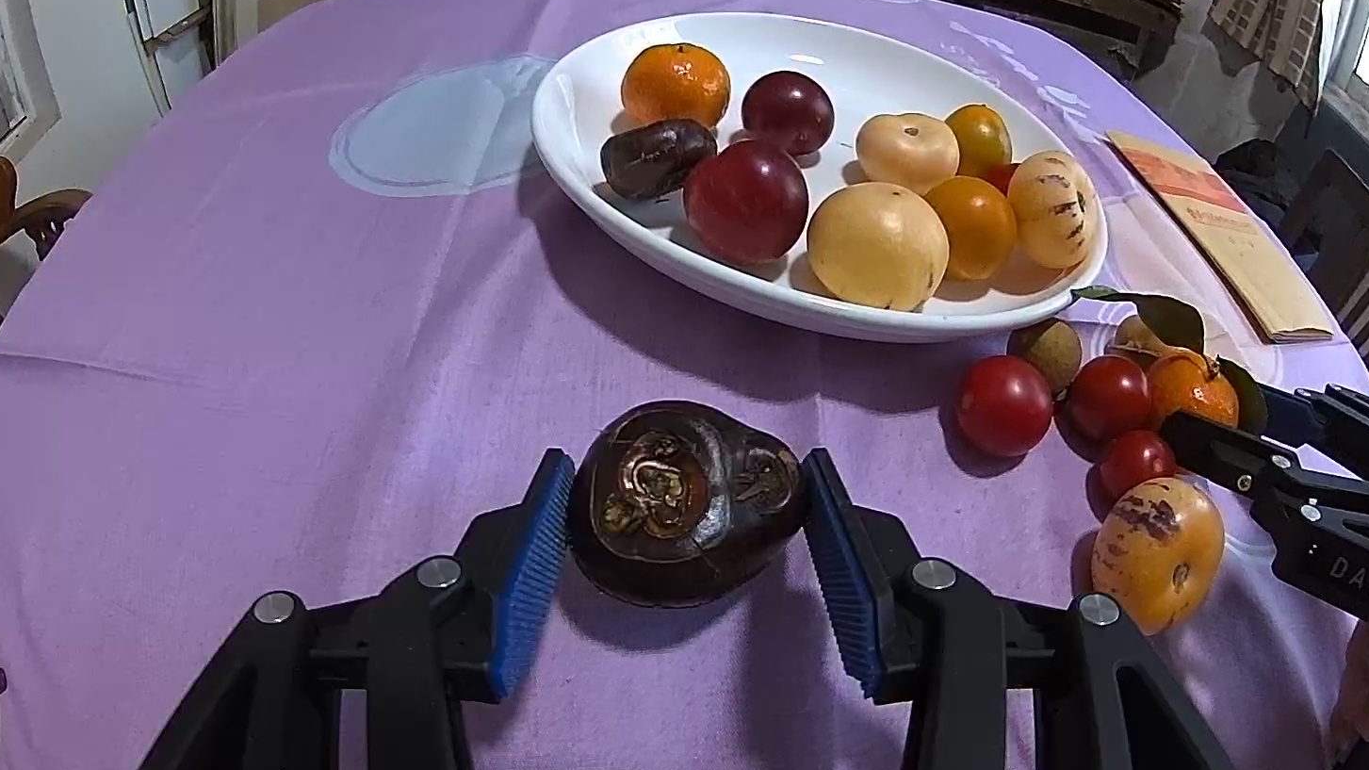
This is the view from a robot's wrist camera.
Q: Of the round red tomato at (1002, 394) and the dark brown fruit at (683, 499), which object has the smaller physical size?
A: The round red tomato
Q: In the picture, would the round red tomato at (1002, 394) be moved right or left to get to the dark brown fruit at (683, 499)?
A: Left
Q: Relative position in the image: is the round red tomato at (1002, 394) right or left of the dark purple round fruit at (788, 108)?
A: Right
Q: Is the dark brown fruit at (683, 499) positioned nearer to the camera than the dark purple round fruit at (788, 108), or farther away from it? Answer with closer or farther.
A: Closer
Q: What is the depth of the round red tomato at (1002, 394) relative to the dark purple round fruit at (788, 108), as seen from the camera: closer or farther?
A: Closer
Q: What depth direction, closer to the camera or farther from it, takes the white plate at (871, 74) to the dark brown fruit at (683, 499)?
A: Closer
